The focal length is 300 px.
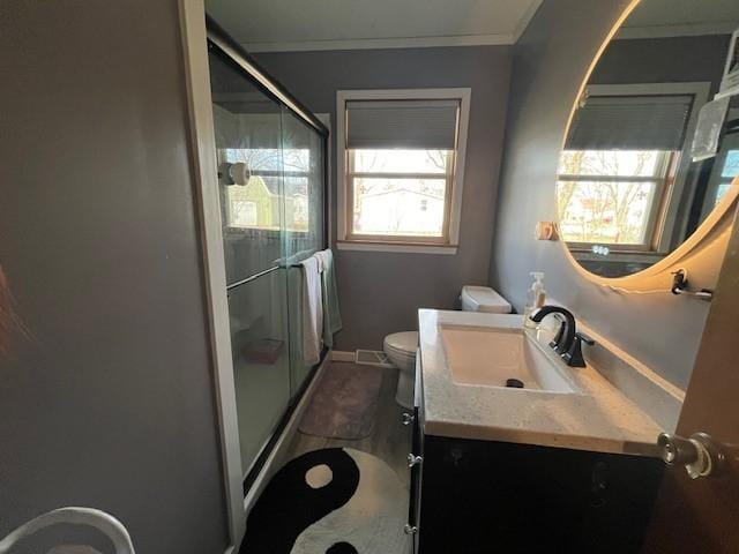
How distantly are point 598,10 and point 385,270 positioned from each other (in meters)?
1.78

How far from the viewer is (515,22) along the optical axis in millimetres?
1860

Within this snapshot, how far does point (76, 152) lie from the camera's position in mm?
544

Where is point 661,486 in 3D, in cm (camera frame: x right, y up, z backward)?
(55, -40, -57)

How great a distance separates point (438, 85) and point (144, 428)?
243 centimetres

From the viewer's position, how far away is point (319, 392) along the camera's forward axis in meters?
2.23

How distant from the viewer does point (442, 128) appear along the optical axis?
2191mm

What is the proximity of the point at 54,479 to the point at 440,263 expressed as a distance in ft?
7.23

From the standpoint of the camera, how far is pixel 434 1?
170 centimetres

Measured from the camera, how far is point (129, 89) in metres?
0.64

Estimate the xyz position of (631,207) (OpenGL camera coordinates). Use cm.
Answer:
(77, 21, -89)

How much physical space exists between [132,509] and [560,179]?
1.75 meters

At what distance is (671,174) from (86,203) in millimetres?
1307

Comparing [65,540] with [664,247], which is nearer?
[65,540]

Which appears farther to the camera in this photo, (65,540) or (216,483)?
(216,483)

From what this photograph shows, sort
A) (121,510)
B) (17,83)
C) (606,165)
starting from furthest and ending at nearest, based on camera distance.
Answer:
(606,165)
(121,510)
(17,83)

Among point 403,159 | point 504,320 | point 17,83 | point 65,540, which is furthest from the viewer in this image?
point 403,159

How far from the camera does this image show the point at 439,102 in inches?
84.9

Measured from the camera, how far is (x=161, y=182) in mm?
730

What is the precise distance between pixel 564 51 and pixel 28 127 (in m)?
1.78

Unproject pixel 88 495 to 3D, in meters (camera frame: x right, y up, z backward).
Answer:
(-0.55, -0.43, -0.59)

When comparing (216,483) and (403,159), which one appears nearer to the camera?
(216,483)

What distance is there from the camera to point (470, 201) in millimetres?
2268
